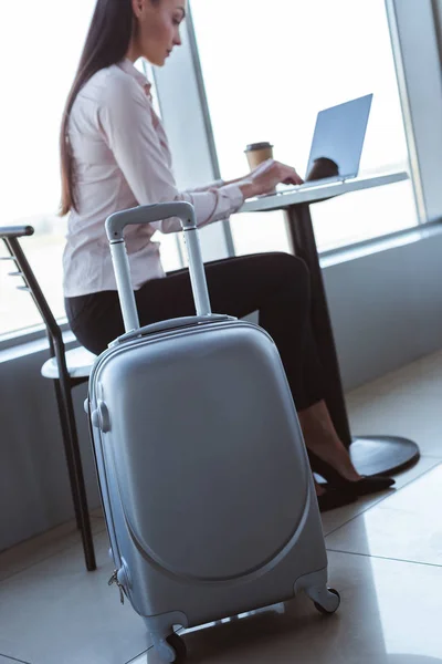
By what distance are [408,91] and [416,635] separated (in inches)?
110

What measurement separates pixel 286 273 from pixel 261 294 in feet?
0.25

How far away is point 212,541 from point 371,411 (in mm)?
1507

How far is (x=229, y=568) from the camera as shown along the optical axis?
1.44m

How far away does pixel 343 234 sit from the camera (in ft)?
11.8

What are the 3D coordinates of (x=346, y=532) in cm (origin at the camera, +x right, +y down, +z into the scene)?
(26, 41, 192)

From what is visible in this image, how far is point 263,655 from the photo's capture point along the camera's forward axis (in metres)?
1.48

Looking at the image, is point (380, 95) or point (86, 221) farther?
point (380, 95)

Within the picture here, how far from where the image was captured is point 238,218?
3135mm

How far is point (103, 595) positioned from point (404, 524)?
627mm

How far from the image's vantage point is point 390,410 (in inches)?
111

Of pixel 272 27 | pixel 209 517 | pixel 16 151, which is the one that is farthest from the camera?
pixel 272 27

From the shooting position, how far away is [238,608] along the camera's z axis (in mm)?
1454

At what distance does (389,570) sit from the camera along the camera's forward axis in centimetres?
170

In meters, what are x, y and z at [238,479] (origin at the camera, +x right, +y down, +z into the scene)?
(0.03, 0.23, 1.45)

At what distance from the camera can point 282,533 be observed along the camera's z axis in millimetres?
1471

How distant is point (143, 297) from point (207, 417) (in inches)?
24.3

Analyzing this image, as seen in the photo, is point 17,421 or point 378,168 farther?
point 378,168

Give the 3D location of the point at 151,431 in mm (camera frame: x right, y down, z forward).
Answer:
(-105, 150, 1420)

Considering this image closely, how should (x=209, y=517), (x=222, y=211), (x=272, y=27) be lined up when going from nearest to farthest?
(x=209, y=517) < (x=222, y=211) < (x=272, y=27)

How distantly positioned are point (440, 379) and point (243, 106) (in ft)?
3.69

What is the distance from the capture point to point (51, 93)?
263cm

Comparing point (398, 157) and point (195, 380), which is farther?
point (398, 157)
